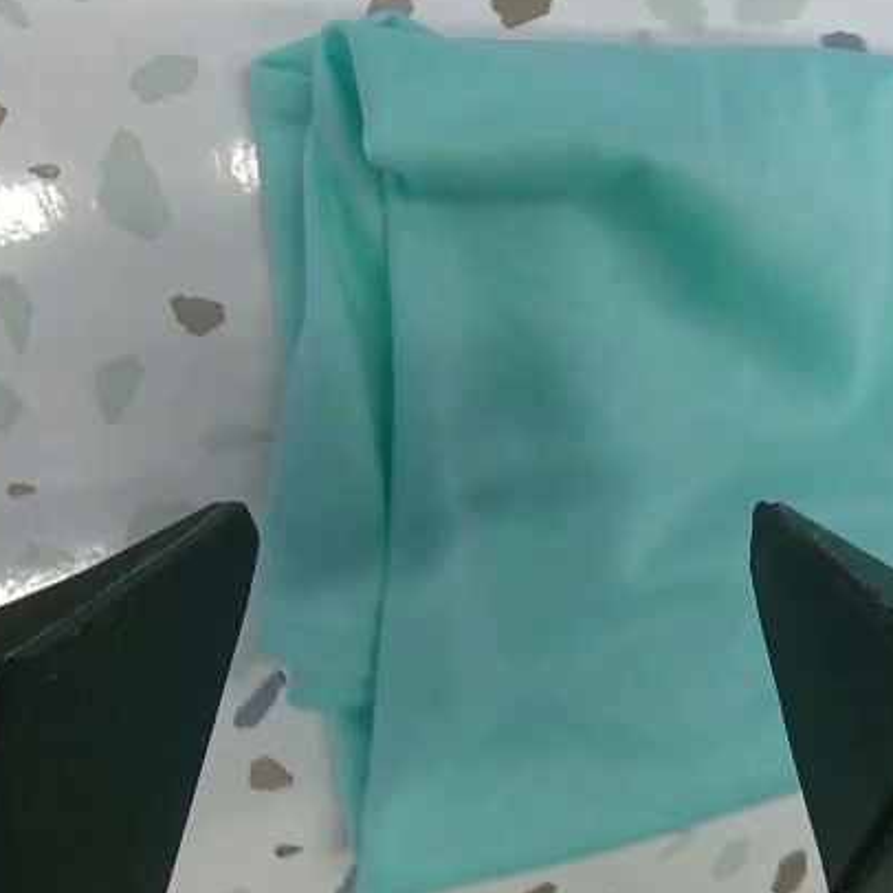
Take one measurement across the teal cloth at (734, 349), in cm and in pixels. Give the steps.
Physical size ≈ 19.7 cm
Edges: (729, 48), (742, 806)
Size in pixels = sqrt((742 - 729)^2 + (806 - 48)^2) = 758 px
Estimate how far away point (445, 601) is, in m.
0.199
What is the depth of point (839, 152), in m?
0.201
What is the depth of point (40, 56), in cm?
16.9
